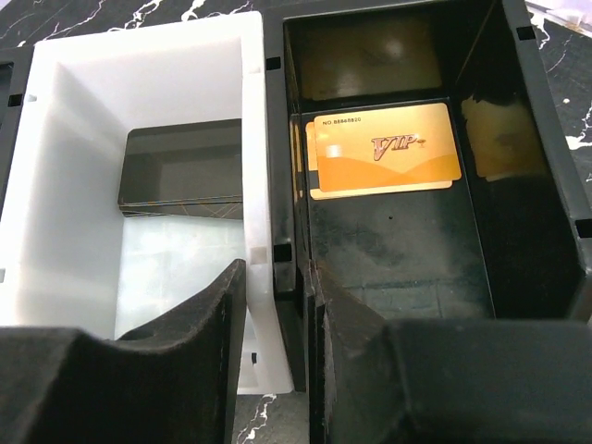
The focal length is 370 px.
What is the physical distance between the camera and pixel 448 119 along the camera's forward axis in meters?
0.229

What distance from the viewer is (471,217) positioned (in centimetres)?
21.1

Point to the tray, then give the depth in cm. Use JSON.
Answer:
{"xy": [254, 139], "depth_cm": 15.7}

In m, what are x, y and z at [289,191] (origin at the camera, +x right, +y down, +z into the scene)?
(-0.003, -0.014, 0.150)

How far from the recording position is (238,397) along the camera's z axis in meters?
0.200

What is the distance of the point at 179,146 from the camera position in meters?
0.229

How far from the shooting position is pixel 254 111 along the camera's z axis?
0.532 feet

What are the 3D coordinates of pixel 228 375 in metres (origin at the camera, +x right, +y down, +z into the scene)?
(-0.018, 0.038, 0.093)

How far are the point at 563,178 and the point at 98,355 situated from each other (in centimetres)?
16.5

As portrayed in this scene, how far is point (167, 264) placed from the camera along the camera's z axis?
0.225m

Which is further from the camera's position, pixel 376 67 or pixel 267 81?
pixel 376 67

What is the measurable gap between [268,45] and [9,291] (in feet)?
0.524

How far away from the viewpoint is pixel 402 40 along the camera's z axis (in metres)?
0.196

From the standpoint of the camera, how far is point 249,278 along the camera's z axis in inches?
5.40

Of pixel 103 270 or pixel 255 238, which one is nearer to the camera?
pixel 255 238

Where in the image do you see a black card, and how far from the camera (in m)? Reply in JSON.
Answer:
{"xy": [180, 166], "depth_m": 0.225}

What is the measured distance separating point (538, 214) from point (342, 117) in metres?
0.130

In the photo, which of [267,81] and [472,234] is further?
[472,234]

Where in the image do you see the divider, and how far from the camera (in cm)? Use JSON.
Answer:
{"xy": [259, 214], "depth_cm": 14.5}
